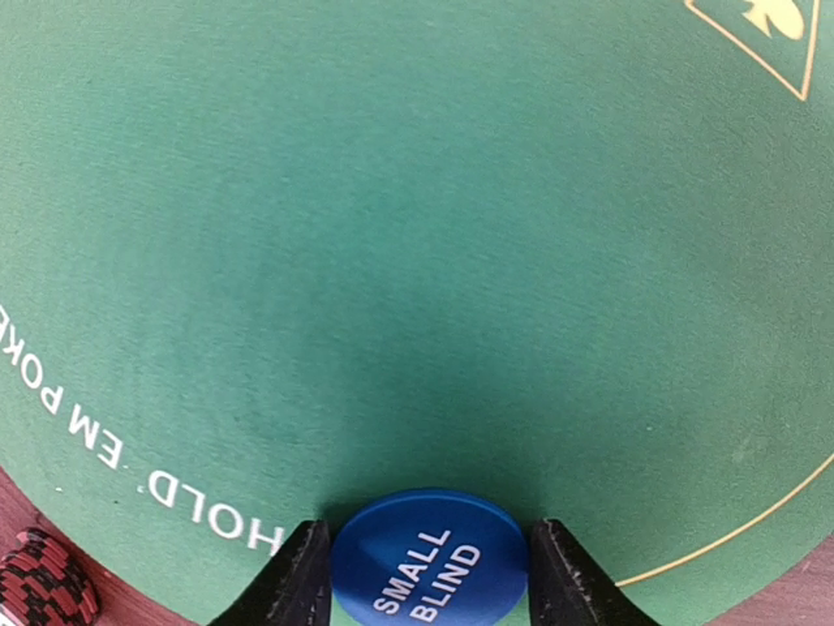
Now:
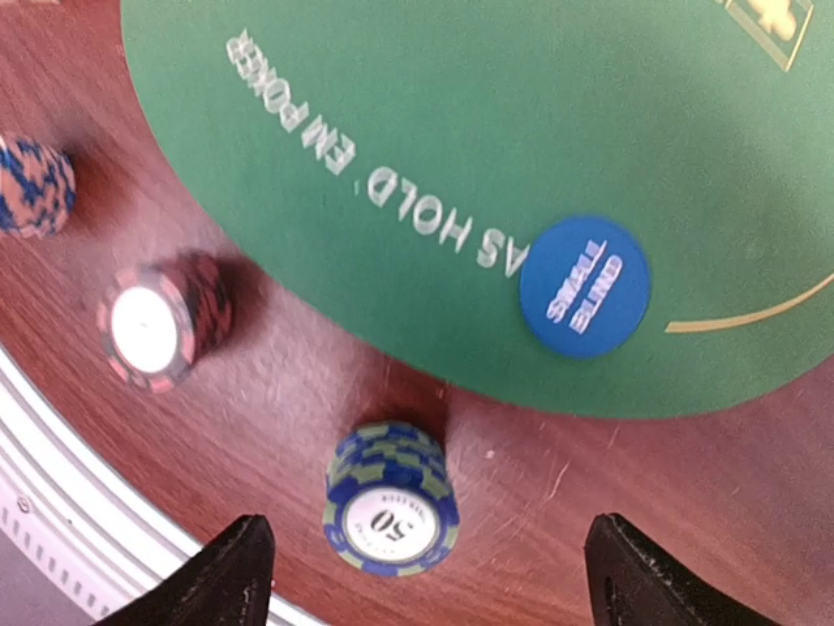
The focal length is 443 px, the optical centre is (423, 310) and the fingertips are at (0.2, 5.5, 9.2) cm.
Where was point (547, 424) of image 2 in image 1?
out of view
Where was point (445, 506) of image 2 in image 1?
out of view
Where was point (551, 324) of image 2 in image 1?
[385, 615]
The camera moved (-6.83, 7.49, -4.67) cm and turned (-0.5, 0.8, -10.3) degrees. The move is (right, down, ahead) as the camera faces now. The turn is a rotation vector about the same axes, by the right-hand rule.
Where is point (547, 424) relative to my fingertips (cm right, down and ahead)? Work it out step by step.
In image 1: out of view, so can't triangulate
Depth ≈ 15.7 cm
Right of the camera ≈ 4.6 cm
Down from the camera ≈ 4.3 cm
From the fingertips = (right, down, depth) - fingertips = (4.6, 4.3, 15.7) - (0.2, 5.5, 9.2) = (4.4, -1.2, 6.5) cm
Between the fingers? no
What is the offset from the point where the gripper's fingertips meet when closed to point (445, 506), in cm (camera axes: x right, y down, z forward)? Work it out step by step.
In image 1: out of view, so can't triangulate
Depth ≈ 11.6 cm
Right of the camera ≈ 0.6 cm
Down from the camera ≈ 5.5 cm
From the fingertips = (right, down, depth) - fingertips = (0.6, 5.5, 11.6) - (0.2, 5.5, 9.2) = (0.4, 0.0, 2.4) cm
Between the fingers? no
